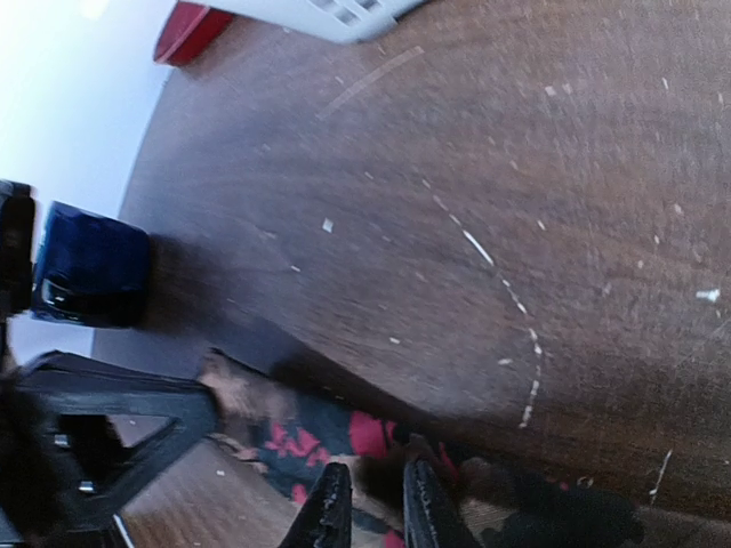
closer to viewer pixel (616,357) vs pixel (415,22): Pixel (616,357).
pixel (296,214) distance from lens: 0.155 metres.
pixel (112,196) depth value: 0.392 metres.
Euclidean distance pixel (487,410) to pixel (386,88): 0.118 metres.
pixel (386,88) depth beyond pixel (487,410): 0.047 metres.
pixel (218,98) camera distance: 0.247 metres.
